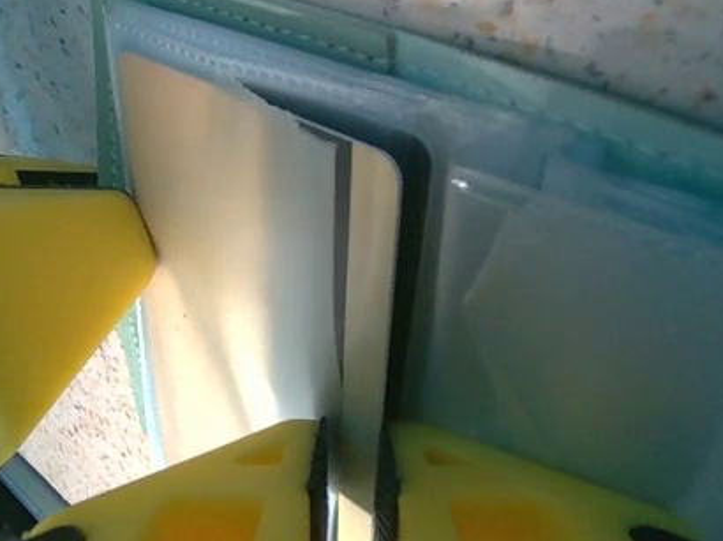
Prompt: If you kept only the pixel columns with index below width / 2, would the part of the card holder at (621, 296) still be visible?
Response: no

Prompt: If you covered the half of the photo that does show the part of the card holder at (621, 296), which half would stay visible, left or right?
Response: left

